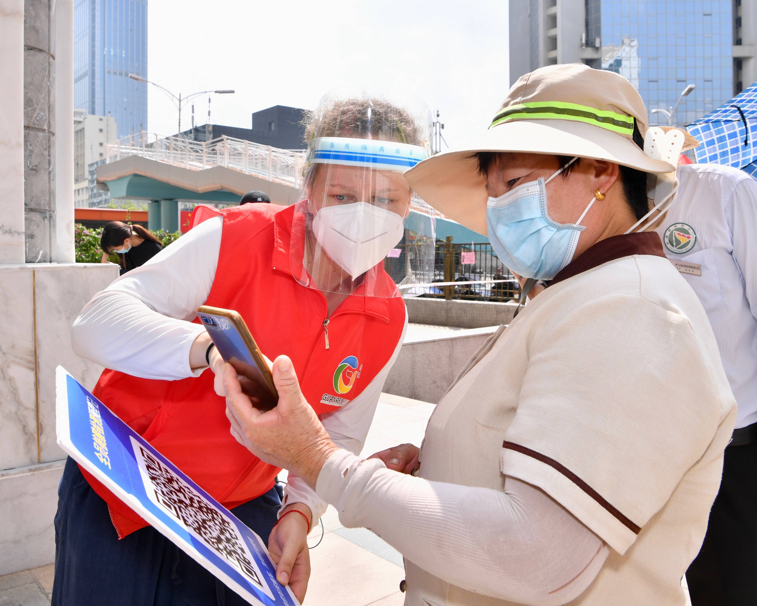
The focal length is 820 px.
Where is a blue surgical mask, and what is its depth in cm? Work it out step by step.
Position in the image: (531, 230)
Edge pixels: (507, 192), (556, 274)
Apparent size = √((556 − 507)² + (274 − 192)²) = 96 px
Real size ≈ 11.4 cm
Depth = focal length × real size / apparent size = 820 × 11.4 / 96 = 97.4 cm
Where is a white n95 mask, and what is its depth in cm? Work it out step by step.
Position in the image: (356, 235)
Edge pixels: (312, 232), (401, 237)
Apparent size = √((401 − 312)² + (237 − 232)²) = 89 px
Real size ≈ 13.6 cm
Depth = focal length × real size / apparent size = 820 × 13.6 / 89 = 125.3 cm
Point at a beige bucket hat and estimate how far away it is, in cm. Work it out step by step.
Position in the image: (541, 129)
Edge pixels: (414, 188), (639, 95)
Apparent size = √((639 − 414)² + (188 − 95)²) = 243 px
Real size ≈ 28.2 cm
Depth = focal length × real size / apparent size = 820 × 28.2 / 243 = 95.2 cm
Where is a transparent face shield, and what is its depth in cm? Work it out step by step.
Position in the image: (363, 196)
Edge pixels: (356, 294), (370, 92)
Apparent size = √((370 − 356)² + (294 − 92)²) = 202 px
Real size ≈ 31.3 cm
Depth = focal length × real size / apparent size = 820 × 31.3 / 202 = 127.1 cm
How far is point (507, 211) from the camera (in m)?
1.005
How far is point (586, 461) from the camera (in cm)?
76.0
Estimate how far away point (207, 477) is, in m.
1.124
